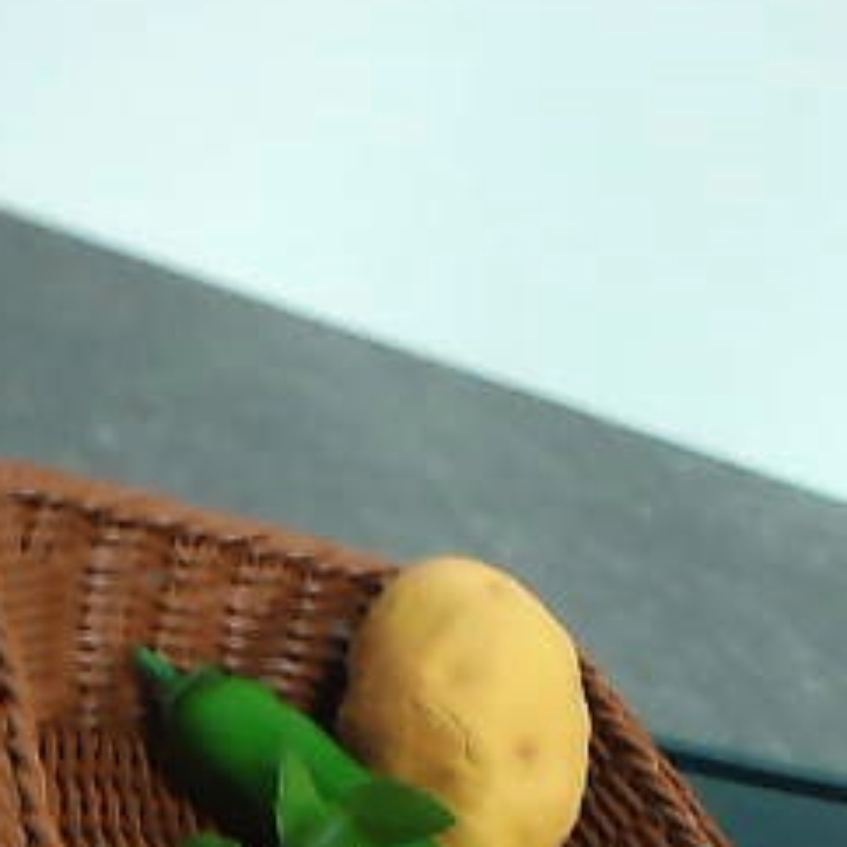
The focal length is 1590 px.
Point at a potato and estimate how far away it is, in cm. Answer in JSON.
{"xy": [467, 708], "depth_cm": 38.5}
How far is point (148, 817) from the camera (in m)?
0.38
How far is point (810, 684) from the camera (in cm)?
70.6
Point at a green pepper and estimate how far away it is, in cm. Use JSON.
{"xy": [225, 726], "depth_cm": 38.2}
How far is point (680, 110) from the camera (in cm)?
79.9
